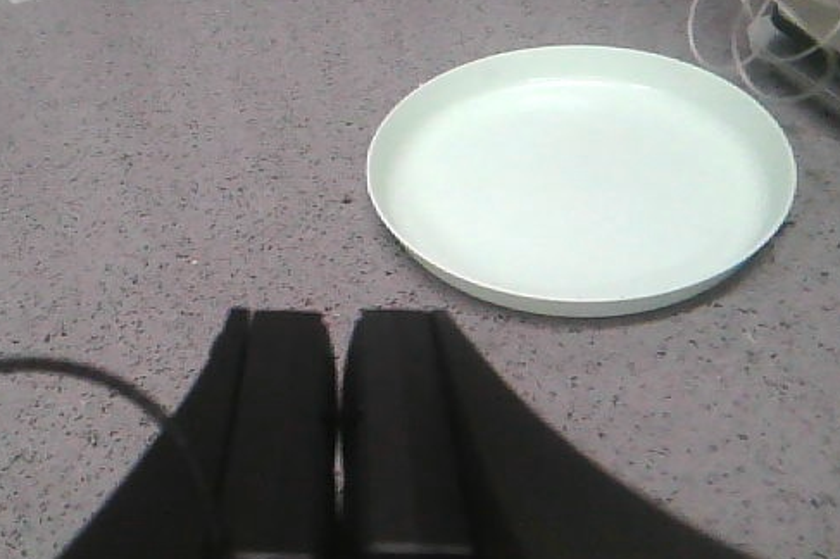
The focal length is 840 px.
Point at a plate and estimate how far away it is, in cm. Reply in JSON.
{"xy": [583, 175], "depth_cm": 40.3}
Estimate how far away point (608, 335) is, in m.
0.329
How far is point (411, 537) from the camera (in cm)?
7.7
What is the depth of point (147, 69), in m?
0.554
